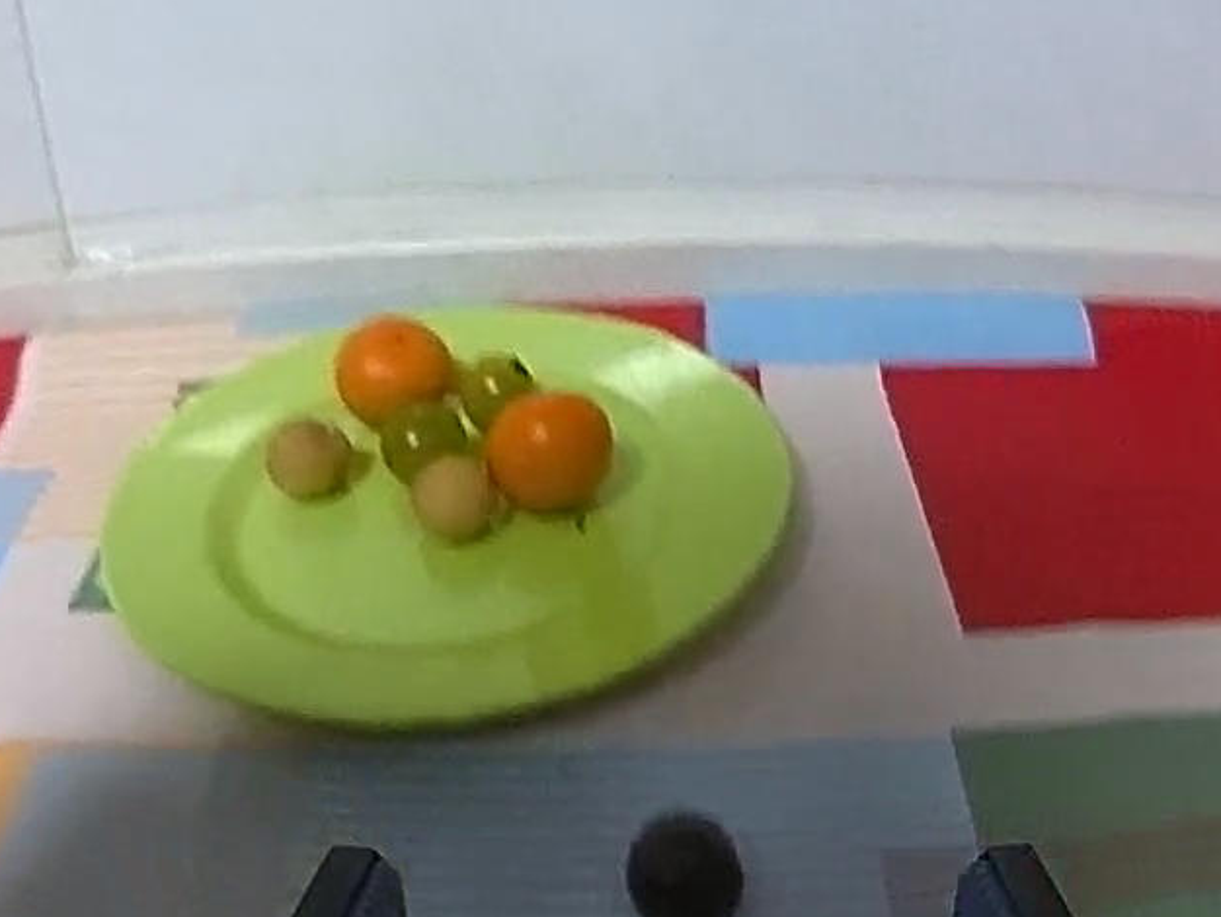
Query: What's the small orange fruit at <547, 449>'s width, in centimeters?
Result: 3.8
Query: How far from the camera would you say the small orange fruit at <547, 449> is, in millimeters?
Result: 354
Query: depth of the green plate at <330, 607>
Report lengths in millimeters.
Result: 341
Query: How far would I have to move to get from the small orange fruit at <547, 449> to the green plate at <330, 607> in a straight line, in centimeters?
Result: 7.9
